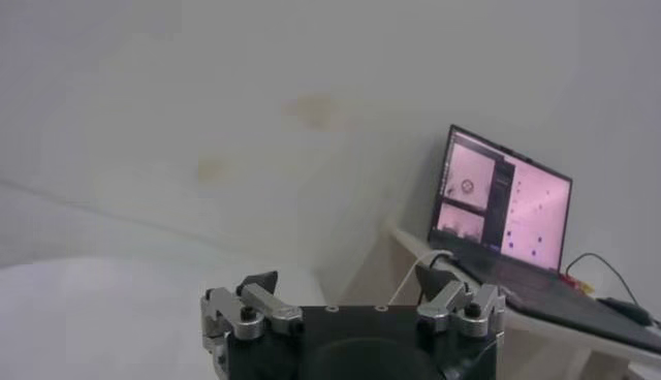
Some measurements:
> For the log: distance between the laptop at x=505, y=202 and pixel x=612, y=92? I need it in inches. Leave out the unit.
16.3
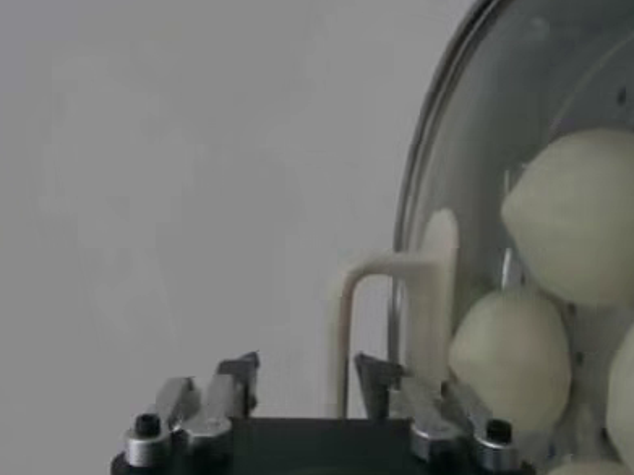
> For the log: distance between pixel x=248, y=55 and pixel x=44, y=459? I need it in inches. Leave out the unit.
17.8
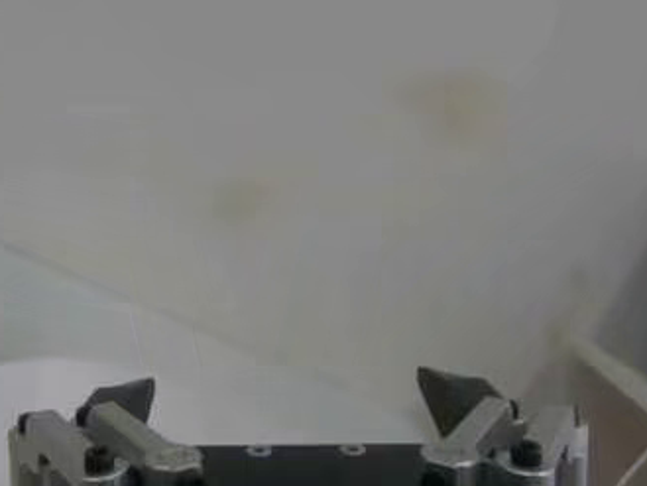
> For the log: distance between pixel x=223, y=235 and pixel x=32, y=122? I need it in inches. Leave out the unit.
8.7
